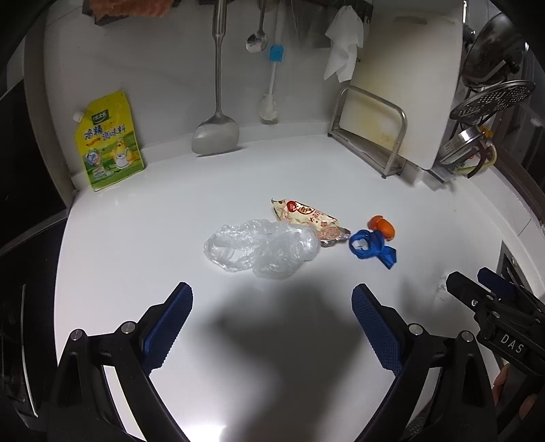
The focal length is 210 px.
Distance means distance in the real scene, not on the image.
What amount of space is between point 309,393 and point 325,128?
1.953 feet

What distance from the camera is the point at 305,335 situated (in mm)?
194

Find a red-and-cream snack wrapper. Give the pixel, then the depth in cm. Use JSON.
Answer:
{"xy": [306, 217], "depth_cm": 28.6}

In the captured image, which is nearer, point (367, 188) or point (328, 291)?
point (328, 291)

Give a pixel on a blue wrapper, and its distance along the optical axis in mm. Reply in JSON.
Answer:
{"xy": [371, 248], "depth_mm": 258}

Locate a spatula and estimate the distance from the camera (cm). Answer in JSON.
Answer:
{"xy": [216, 133], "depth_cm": 34.6}

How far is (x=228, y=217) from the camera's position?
0.295 metres

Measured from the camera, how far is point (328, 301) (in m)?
0.223

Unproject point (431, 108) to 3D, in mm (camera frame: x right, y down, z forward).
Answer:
(314, -234, 269)

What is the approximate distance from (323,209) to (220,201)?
6.38 inches

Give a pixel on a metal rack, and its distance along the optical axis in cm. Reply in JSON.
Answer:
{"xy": [385, 135], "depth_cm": 38.6}

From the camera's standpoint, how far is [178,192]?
32.1 centimetres

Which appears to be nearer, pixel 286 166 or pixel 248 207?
pixel 248 207

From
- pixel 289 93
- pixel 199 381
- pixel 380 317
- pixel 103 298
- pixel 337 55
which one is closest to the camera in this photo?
pixel 380 317

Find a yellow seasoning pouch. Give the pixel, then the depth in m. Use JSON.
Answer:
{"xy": [107, 141], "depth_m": 0.278}

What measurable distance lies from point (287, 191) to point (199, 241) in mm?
167

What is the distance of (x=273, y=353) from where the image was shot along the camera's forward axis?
17.9cm

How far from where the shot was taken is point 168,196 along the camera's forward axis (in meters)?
0.314

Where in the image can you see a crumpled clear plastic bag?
(262,251)

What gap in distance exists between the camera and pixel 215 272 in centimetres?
23.5

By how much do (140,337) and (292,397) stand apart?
0.164 meters

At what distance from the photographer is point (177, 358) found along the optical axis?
0.529ft

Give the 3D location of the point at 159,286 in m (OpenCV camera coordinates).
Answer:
(-0.132, 0.069, 0.211)
